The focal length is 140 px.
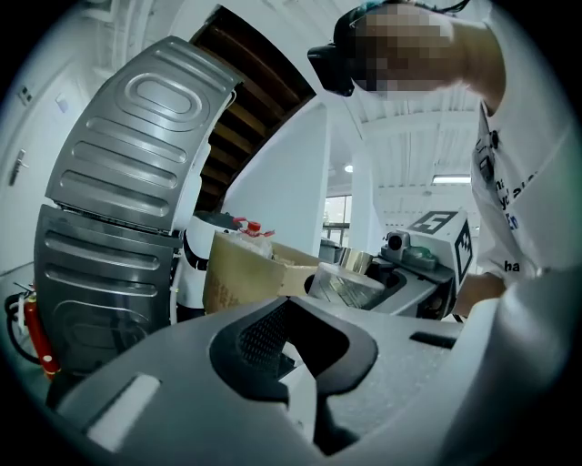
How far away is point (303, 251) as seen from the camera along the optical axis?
1003 mm

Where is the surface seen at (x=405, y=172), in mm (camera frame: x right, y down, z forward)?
(2219, -1156, 2083)

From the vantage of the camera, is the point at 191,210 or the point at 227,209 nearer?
the point at 191,210

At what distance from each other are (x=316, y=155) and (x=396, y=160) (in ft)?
6.183

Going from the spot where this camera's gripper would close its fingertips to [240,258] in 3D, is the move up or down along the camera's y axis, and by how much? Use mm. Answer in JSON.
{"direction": "down", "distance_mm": 50}

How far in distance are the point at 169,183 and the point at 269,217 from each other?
0.976 meters

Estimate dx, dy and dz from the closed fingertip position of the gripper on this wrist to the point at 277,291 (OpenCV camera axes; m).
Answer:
(-0.046, 0.123, 0.274)

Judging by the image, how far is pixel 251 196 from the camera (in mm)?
1610

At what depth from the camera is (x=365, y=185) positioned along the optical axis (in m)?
1.603

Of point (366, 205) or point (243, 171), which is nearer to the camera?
point (366, 205)

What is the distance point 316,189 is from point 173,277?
102.8cm

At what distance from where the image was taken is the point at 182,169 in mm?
382

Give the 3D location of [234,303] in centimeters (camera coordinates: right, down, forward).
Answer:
(-21.6, 27.5, 47.0)

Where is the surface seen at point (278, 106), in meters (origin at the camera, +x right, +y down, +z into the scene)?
(-0.131, -1.376, 1.197)

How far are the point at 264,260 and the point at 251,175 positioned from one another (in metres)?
1.630

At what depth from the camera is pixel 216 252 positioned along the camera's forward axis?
0.646 m

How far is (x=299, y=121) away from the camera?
53.84 inches

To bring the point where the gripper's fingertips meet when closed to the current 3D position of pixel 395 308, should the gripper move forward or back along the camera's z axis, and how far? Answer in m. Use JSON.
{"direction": "back", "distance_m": 0.034}

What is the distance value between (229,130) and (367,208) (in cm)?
185.1

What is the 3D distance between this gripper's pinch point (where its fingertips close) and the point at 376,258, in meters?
0.127

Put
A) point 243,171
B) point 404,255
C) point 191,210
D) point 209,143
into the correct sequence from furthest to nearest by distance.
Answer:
point 243,171
point 209,143
point 191,210
point 404,255

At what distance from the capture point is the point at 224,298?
20.37 inches

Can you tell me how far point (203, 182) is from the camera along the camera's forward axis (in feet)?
5.524

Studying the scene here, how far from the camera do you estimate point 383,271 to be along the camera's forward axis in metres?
0.148

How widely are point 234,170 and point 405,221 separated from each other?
6055 millimetres

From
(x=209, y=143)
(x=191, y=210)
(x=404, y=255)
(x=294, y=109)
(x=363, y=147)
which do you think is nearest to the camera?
(x=404, y=255)

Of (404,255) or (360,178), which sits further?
(360,178)
